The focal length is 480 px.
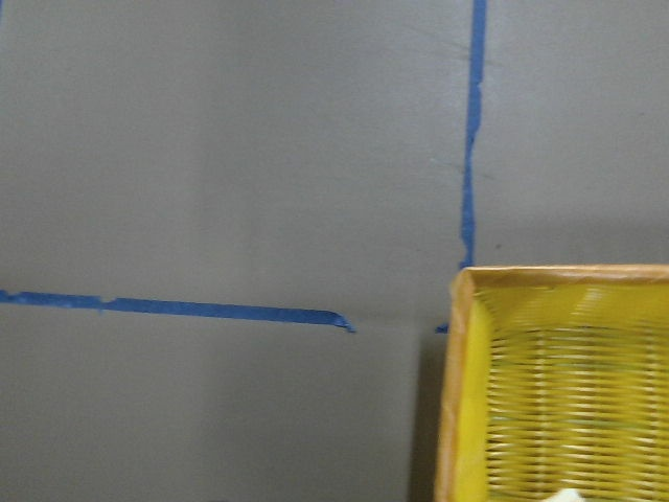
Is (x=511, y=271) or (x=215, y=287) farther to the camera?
(x=215, y=287)

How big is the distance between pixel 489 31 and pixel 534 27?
0.110 feet

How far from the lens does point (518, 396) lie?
32.1 centimetres

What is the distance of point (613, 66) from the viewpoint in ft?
1.179

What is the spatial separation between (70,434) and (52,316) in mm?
89

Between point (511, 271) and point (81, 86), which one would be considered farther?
point (81, 86)

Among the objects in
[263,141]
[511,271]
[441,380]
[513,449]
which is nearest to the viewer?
[511,271]

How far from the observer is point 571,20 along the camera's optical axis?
364 millimetres

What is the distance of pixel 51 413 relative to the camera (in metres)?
0.362

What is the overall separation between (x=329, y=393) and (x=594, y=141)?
267 millimetres

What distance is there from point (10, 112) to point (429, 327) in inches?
14.59

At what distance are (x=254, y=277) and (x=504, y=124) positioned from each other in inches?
8.59

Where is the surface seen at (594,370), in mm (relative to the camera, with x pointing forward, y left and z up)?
(320, -171, -80)

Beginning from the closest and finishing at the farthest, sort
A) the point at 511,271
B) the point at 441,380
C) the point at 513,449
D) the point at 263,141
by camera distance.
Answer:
the point at 511,271 < the point at 513,449 < the point at 441,380 < the point at 263,141

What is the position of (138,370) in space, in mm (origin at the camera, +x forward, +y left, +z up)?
(361, 147, -91)

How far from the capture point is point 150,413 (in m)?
0.357

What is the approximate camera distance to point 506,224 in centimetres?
35.3

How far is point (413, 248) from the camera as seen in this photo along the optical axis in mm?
355

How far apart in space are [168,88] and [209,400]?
0.242 metres

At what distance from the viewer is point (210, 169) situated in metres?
0.371

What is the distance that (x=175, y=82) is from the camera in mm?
380

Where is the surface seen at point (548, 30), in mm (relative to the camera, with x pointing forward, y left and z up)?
(365, -161, 165)

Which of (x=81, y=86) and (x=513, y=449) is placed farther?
(x=81, y=86)
